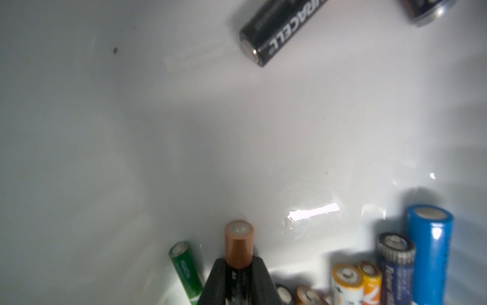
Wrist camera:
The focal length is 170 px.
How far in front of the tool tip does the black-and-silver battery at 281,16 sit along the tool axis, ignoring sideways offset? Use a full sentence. The along-axis distance from the fingertips to the black-and-silver battery at 281,16 works out to 0.7 centimetres.
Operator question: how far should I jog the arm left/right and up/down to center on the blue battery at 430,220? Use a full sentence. Lining the jaws up with the blue battery at 430,220 requires a translation of 8.5 centimetres right and 3.2 centimetres up.
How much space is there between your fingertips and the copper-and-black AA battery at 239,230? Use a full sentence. Right now, the copper-and-black AA battery at 239,230 is 2.3 centimetres from the gripper tips.
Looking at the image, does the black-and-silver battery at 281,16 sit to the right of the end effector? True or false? true
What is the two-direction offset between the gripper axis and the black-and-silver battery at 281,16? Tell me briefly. Go 1.4 centimetres right and 10.2 centimetres up.
